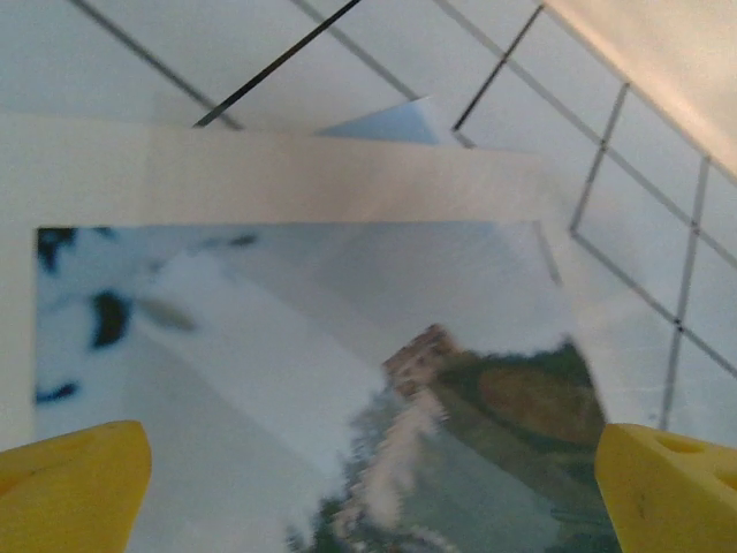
> Check whether the distance from the camera to the spot at column 48, row 303 is below 25 centimetres. (yes/no)
Yes
> dist the spot at column 48, row 303 to the spot at column 369, row 222? Use centimetres. No need to be exact. Say it as you would aloud.
Fourteen centimetres
> Which one is more in the foreground, the spot at column 536, row 205 or the spot at column 369, row 222?
The spot at column 369, row 222
> Tell me how far into the scene the spot at column 114, row 163 sits, measured from the camera. Use centimetres. No need to be exact. Say it as you would aloud.
Nineteen centimetres
> How far does the camera sit from the spot at column 253, row 522? Use centimetres. No need to be exact. Say it as you would aloud.
Sixteen centimetres
> What's the depth to the spot at column 348, row 361? Use centimetres. No need to be exact. Say it as you would aloud.
Twenty centimetres
